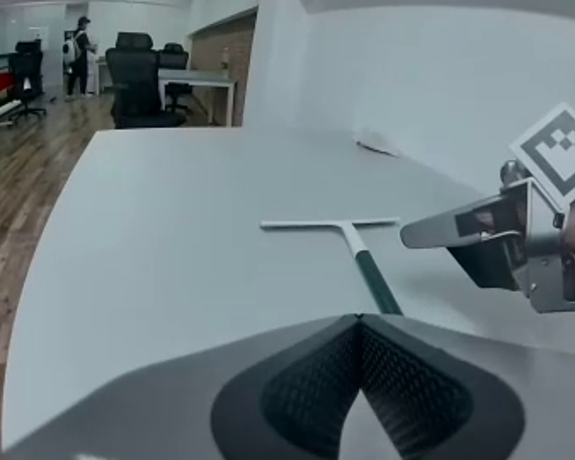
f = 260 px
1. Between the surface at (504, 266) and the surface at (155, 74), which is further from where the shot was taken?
The surface at (155, 74).
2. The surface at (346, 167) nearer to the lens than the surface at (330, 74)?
Yes.
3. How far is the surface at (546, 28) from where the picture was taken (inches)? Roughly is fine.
12 in.
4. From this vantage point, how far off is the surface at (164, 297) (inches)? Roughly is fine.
12 in.
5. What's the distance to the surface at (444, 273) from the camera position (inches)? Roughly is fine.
13 in.
